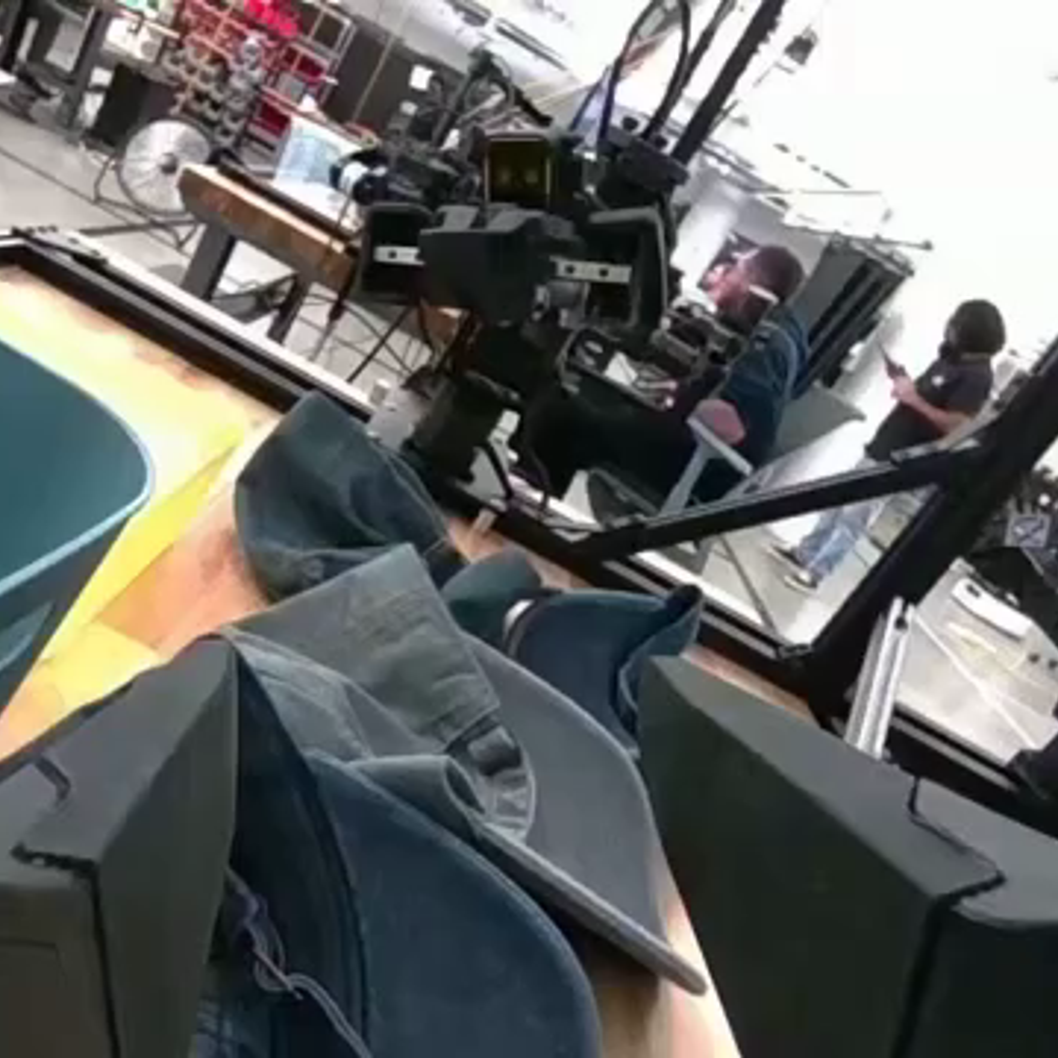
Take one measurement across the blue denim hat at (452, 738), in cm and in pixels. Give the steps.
Real size ≈ 22.4 cm
Opposite edges: (297, 593), (662, 934)
Size in the image = √((662 − 297)² + (934 − 593)²) = 500 px
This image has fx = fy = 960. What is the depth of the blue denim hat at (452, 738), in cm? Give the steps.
Distance from the camera = focal length × real size ÷ size in the image = 960 × 22.4 ÷ 500 = 43.0 cm
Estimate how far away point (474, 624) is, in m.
0.490
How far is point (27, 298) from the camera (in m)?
0.701
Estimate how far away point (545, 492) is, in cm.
81.8
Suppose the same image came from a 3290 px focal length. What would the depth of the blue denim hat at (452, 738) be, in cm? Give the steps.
Distance from the camera = focal length × real size ÷ size in the image = 3290 × 22.4 ÷ 500 = 147.4 cm
